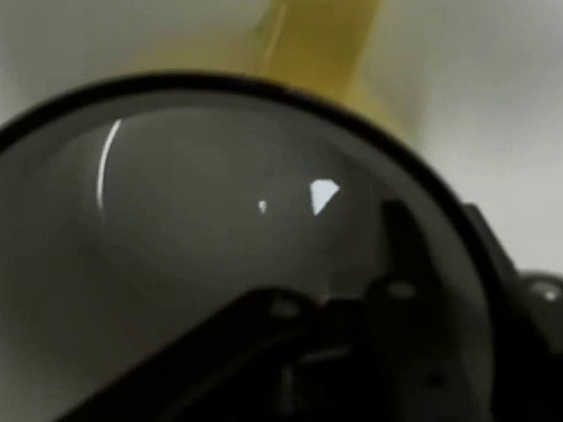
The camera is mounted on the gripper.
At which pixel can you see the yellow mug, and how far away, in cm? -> (193, 236), 20 centimetres
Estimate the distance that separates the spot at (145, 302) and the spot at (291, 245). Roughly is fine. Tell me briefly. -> 4 centimetres or so.
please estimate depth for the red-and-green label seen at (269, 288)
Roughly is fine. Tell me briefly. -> There isn't a red-and-green label in this view.
